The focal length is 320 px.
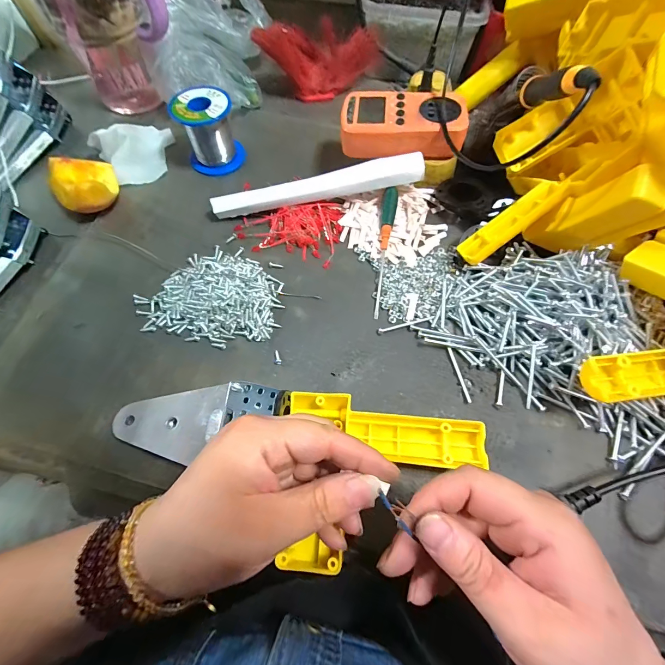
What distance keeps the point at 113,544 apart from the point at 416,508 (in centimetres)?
14.2

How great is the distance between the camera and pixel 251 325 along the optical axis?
296 millimetres

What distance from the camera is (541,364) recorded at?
0.925 feet

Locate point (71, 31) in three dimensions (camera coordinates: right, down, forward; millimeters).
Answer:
(-307, -353, 376)

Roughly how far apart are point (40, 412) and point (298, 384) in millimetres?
222

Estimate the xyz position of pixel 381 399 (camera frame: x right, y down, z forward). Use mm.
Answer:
(42, 58, 274)

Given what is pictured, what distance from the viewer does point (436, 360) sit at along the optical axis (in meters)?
0.287

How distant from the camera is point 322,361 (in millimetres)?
290

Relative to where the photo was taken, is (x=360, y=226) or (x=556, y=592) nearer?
(x=556, y=592)

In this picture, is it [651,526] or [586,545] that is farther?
[651,526]

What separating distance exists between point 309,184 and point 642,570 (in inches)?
16.65

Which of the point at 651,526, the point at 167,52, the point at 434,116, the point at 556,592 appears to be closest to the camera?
the point at 556,592

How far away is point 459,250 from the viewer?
0.318 meters

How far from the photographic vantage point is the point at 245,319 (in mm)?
297

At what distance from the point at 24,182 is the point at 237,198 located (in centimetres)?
25.6

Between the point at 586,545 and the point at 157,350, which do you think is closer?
the point at 586,545

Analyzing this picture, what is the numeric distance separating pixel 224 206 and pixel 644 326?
39.8 centimetres

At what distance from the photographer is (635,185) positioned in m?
0.222

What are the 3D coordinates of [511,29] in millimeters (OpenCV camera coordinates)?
(205, -348, 368)

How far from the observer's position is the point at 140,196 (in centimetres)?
36.9

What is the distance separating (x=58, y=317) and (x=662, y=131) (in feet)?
1.703

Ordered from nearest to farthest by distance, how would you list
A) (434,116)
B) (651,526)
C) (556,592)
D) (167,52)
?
(556,592) < (651,526) < (434,116) < (167,52)

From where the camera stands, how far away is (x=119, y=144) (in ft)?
1.182
